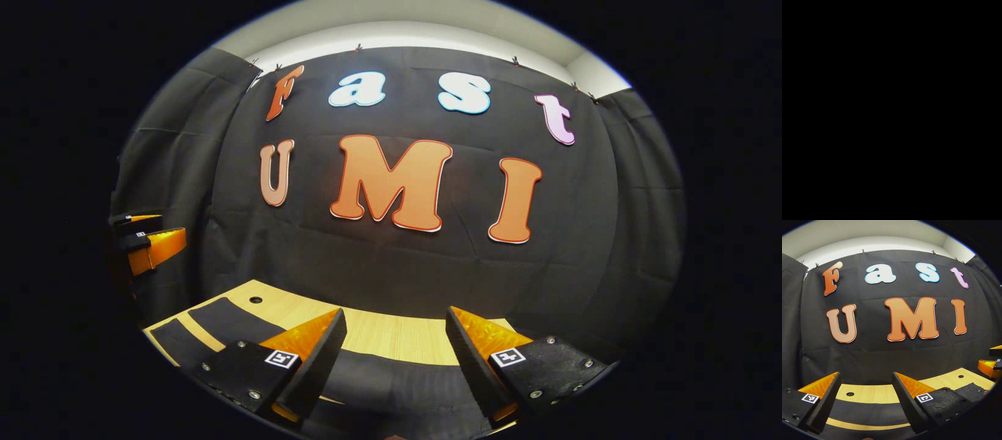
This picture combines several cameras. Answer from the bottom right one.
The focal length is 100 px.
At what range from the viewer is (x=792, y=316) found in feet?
1.625

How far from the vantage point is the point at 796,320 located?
0.536 metres

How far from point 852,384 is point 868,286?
87.5 cm

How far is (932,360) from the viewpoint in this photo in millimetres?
631

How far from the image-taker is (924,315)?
0.614 metres

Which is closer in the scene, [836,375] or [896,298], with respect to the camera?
[836,375]

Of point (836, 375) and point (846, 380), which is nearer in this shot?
point (836, 375)

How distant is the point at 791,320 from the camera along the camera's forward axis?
48.5cm

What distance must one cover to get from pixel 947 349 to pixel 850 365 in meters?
0.737

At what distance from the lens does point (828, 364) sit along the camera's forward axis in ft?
2.058

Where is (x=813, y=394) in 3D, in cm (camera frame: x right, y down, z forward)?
(-7.3, 7.6, 5.3)

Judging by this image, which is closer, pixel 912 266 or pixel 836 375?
pixel 836 375

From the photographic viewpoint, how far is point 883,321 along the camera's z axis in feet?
2.038

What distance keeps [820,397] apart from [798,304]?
1.007 meters

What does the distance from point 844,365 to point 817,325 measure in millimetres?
435

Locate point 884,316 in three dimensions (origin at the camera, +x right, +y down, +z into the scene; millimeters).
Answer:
(-46, -94, 619)

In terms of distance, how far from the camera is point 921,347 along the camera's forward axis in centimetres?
63.2

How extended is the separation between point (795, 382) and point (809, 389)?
850 mm

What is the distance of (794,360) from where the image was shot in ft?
1.496

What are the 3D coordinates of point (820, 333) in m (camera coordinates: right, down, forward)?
(-0.559, 0.029, 0.615)

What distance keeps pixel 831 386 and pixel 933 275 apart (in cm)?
83.0
